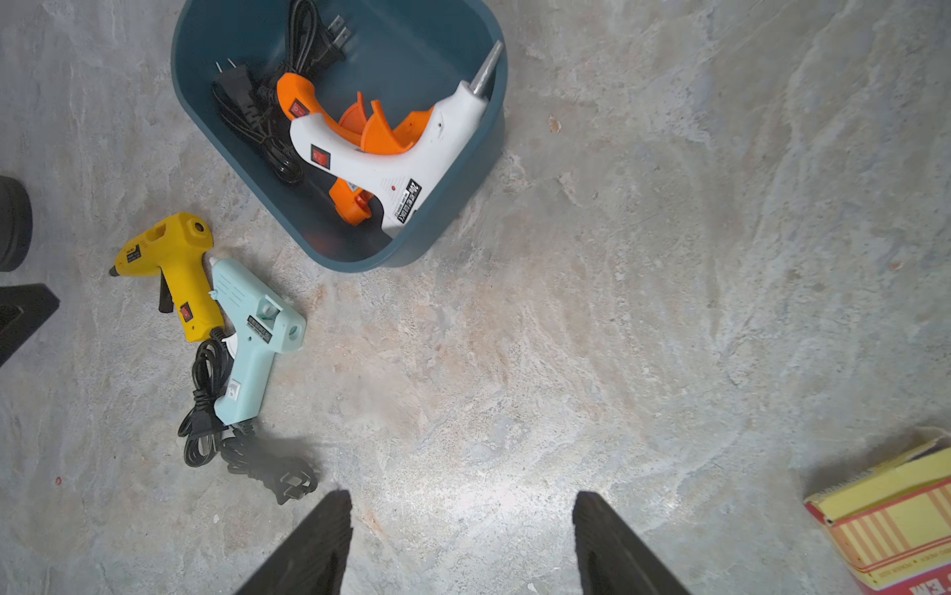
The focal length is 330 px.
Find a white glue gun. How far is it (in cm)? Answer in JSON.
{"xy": [401, 178], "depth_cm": 21.5}
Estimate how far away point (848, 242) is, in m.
0.18
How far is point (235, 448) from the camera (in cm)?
30.3
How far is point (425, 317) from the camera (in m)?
0.27
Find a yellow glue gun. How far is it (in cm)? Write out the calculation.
Position in the image: (163, 253)
Edges: (159, 303), (212, 240)
Span in the image = sqrt((212 - 159)^2 + (303 - 240)^2) = 82 px
Actual span: about 8.3 cm
Distance from the camera = focal length * actual span / span in the image = 330 * 8.3 / 82 = 33.4 cm
